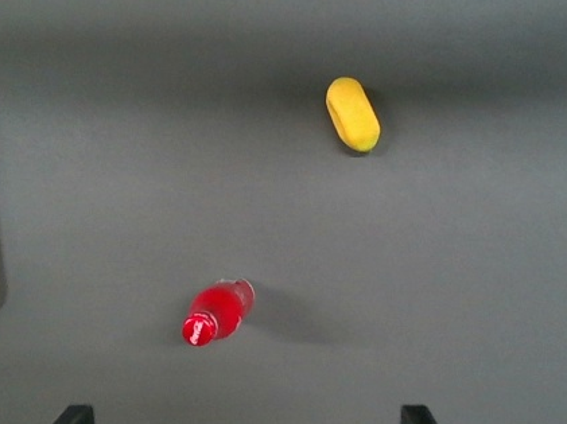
At what distance from the camera does the point at 496,49 appear?
Options: 2.582 m | 0.997 m | 0.620 m | 1.605 m
-> 0.620 m
Find out if the point at 441,164 is farther than 0.9 m from the camera
Options: Yes | No
-> No
How far back from the lens is the point at 194,16?
Options: 4.610 m | 2.392 m | 0.644 m | 1.242 m
-> 0.644 m
